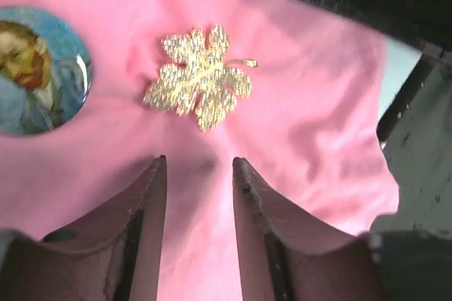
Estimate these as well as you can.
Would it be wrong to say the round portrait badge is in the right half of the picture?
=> yes
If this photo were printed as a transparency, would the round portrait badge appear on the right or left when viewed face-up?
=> left
